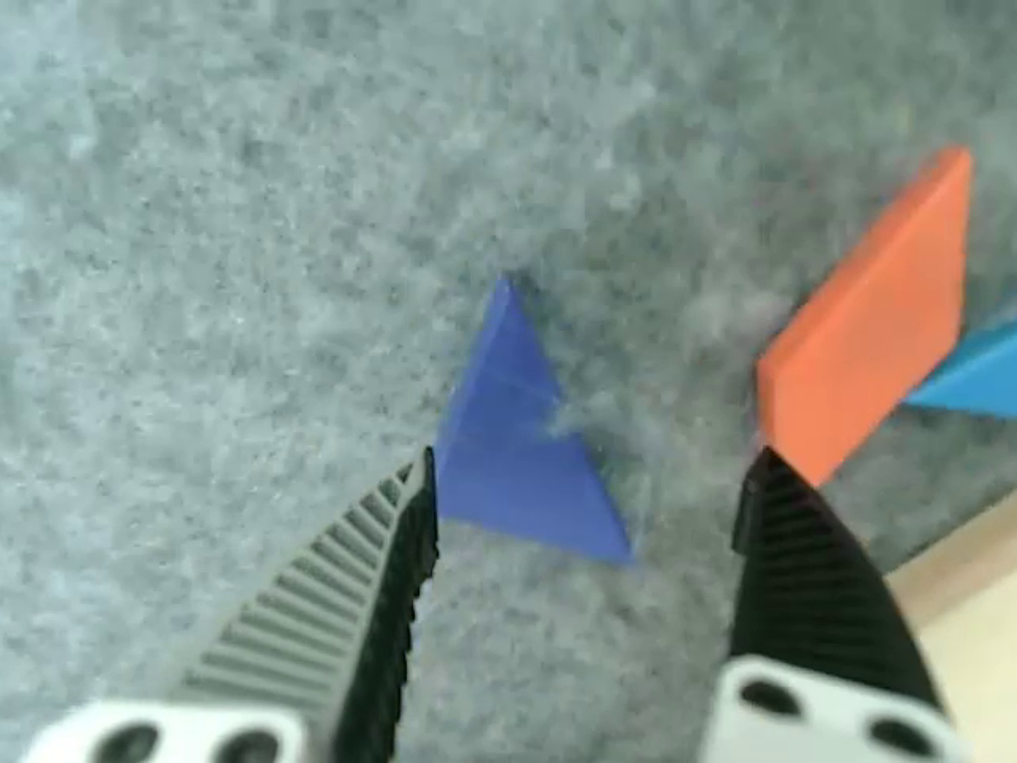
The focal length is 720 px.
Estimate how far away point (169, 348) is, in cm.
13.5
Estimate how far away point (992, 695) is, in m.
0.18
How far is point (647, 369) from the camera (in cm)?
14.0
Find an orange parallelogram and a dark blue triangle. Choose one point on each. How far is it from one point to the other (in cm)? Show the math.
Orange parallelogram: pixel (873, 317), depth ≈ 12.9 cm
Dark blue triangle: pixel (517, 447), depth ≈ 14.5 cm
Gap across the image ≈ 6.8 cm
Depth gap = 14.5 - 12.9 = 1.6 cm
Straight-line distance = √(gap across the image² + depth gap²) = √(6.8² + 1.6²) = 7.0 cm
